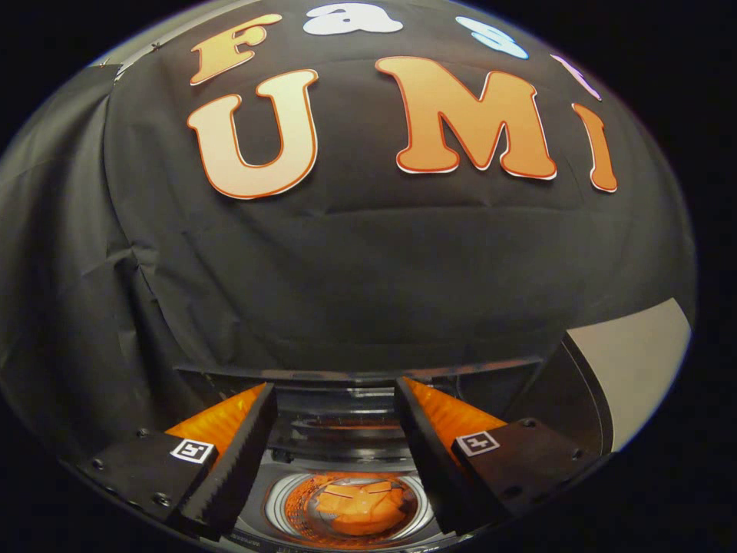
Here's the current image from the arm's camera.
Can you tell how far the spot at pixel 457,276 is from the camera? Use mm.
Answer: about 551 mm
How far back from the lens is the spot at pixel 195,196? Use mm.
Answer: about 480 mm
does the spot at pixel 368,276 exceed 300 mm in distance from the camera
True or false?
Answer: true
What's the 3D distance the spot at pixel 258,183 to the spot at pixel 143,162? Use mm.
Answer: about 414 mm
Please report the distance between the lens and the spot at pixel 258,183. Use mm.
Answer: about 463 mm
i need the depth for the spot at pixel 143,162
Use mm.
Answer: about 389 mm
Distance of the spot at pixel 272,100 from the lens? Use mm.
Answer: about 358 mm
